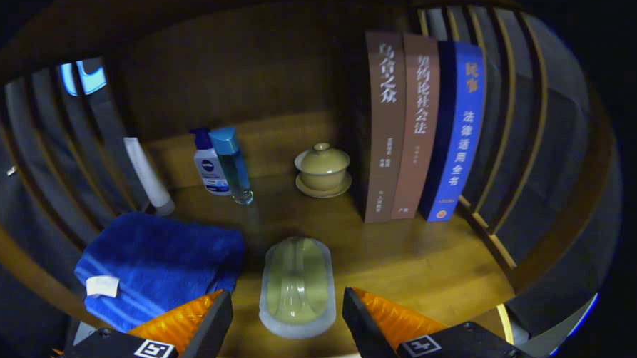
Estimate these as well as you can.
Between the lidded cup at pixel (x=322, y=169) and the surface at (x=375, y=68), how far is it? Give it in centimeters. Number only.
17.3
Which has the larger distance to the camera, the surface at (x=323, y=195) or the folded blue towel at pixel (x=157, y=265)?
surface at (x=323, y=195)
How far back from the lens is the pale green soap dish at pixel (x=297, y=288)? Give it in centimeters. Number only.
17.4
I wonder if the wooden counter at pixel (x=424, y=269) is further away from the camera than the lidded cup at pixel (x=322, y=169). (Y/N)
N
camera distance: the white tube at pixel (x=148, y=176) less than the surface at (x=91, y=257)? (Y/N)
N
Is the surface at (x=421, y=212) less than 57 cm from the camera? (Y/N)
Y
